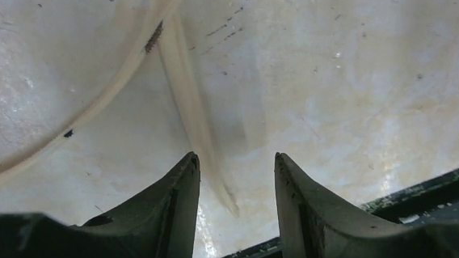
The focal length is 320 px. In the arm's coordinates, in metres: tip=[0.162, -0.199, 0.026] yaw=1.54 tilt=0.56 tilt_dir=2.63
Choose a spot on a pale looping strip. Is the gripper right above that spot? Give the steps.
Pale looping strip: pixel (183, 80)
Where the gripper would land: (228, 144)
Gap right in the picture ≈ -0.021 m
Gap up in the picture ≈ 0.037 m
Picture right, in the arm's axes = (cos(yaw), sin(yaw)) = (cos(1.54), sin(1.54)) = (0.031, 1.000)
Picture up, in the arm's axes = (-sin(yaw), cos(yaw)) = (-1.000, 0.031)
Move = gap right × picture right + gap up × picture up = -0.021 × (0.031, 1.000) + 0.037 × (-1.000, 0.031) = (-0.038, -0.020) m
Goal = tip + move = (0.162, -0.199) + (-0.038, -0.020) = (0.124, -0.219) m
Distance to move = √((-0.038)² + (-0.020)²) = 0.043 m
Lined up (within 0.02 m)? 0.043 ≥ 0.02, so no
